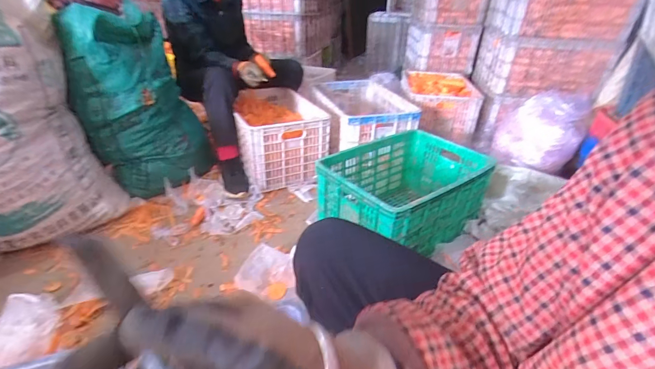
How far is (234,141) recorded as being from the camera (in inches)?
58.42

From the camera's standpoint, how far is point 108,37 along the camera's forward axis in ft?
3.371

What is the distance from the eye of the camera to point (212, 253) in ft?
3.514

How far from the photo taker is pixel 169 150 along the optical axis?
1.250 meters

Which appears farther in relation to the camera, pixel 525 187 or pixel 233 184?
pixel 233 184

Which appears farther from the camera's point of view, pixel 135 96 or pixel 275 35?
pixel 275 35

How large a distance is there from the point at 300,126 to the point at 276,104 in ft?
1.523

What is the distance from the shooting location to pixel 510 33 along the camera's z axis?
1.520m

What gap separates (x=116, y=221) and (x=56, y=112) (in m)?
0.378

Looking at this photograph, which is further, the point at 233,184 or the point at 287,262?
the point at 233,184

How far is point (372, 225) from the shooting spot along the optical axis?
90.7 centimetres

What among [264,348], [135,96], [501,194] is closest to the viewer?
[264,348]

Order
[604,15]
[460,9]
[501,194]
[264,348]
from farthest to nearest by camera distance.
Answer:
1. [460,9]
2. [604,15]
3. [501,194]
4. [264,348]

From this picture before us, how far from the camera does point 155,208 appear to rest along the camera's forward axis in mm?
1254

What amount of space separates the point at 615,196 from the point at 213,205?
122.7cm

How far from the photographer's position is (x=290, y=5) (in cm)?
231.5

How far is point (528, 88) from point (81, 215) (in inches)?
75.42

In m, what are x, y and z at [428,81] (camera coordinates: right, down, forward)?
(0.555, -0.565, 1.861)

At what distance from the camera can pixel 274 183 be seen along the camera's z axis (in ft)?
4.439

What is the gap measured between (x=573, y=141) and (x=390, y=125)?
635 mm

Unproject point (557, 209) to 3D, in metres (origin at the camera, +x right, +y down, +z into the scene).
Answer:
(0.176, 0.019, 0.261)

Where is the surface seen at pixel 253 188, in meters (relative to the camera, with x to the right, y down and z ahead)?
(-0.290, 0.015, 1.325)

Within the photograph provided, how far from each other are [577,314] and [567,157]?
1196 mm
